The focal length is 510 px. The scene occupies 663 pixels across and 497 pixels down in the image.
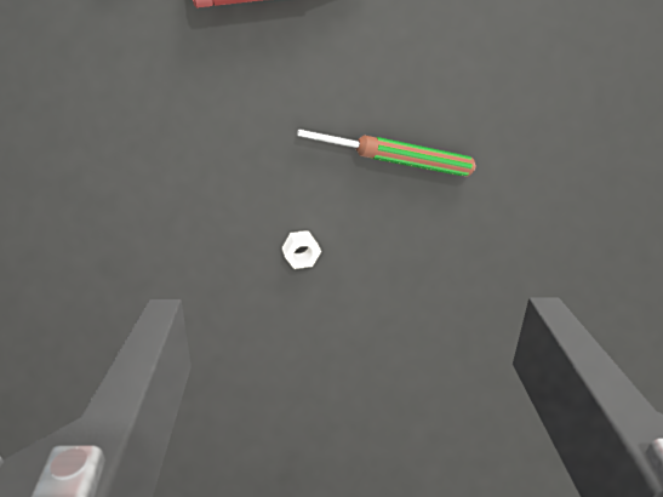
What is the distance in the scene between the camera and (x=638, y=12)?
11.72 inches

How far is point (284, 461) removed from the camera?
42.5 cm

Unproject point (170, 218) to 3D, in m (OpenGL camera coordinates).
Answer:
(-0.091, 0.017, -0.285)

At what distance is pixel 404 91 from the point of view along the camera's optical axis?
0.930 ft

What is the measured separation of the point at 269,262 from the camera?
12.52 inches

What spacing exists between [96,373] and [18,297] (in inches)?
2.84

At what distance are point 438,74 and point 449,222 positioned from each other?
3.92 inches

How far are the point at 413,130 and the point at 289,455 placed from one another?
284 millimetres

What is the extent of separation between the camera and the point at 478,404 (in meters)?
0.458

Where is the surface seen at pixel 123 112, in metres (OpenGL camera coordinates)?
(-0.103, 0.067, -0.249)

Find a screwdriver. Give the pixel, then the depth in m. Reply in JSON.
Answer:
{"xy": [403, 153], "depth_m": 0.289}

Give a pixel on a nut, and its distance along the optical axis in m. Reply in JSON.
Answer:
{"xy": [303, 257], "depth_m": 0.317}

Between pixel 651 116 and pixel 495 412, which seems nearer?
pixel 651 116

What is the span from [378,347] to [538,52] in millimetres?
224

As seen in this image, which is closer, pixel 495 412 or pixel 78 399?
pixel 78 399

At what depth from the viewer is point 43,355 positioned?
0.308m

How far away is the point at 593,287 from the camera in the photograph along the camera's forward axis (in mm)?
417

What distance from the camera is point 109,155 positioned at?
0.258 metres
